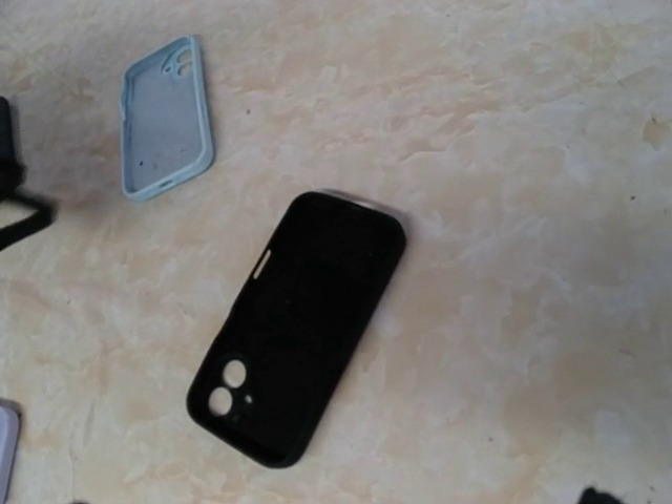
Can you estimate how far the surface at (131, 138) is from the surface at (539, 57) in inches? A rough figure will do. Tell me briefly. It's about 12 in.
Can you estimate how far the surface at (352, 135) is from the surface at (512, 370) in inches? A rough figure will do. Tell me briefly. It's about 7 in.
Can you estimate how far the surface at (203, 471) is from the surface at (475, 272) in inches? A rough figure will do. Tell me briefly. It's about 7 in.
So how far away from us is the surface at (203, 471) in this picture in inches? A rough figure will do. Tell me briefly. About 11 in from the camera.
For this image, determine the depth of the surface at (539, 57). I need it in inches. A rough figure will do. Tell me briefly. 13 in, roughly.
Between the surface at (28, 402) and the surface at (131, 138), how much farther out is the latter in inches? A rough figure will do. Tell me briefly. Roughly 3 in farther from the camera.
